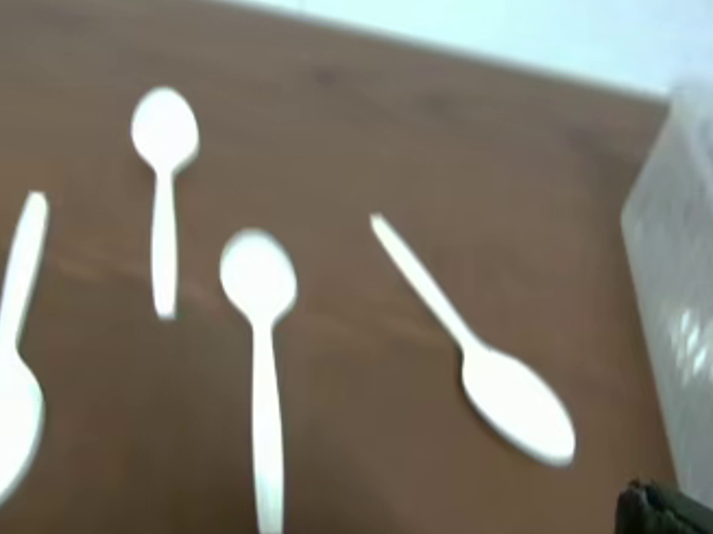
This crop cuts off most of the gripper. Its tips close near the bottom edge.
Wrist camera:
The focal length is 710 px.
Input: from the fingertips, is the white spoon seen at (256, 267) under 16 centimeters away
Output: no
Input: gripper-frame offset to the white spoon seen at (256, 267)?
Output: left by 1.0 centimeters, then down by 8.2 centimeters, then forward by 24.8 centimeters
